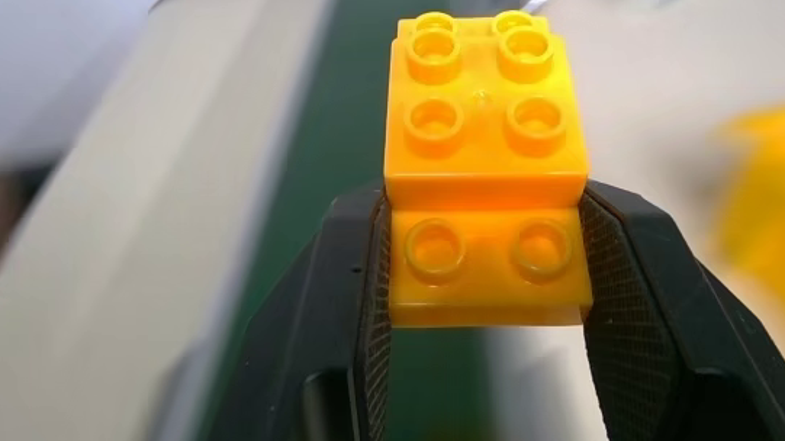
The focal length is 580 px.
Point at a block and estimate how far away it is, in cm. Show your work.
Position in the image: (488, 164)
Edges: (384, 171), (588, 166)
Size in the image = √((588 - 384)² + (171 - 166)²) = 204 px
Physical size ≈ 3.2 cm
Distance from the camera = focal length · physical size / size in the image = 580 · 3.2 / 204 = 9.1 cm
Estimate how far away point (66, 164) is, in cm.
34.6
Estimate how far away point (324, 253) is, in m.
0.074
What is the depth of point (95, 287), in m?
0.275
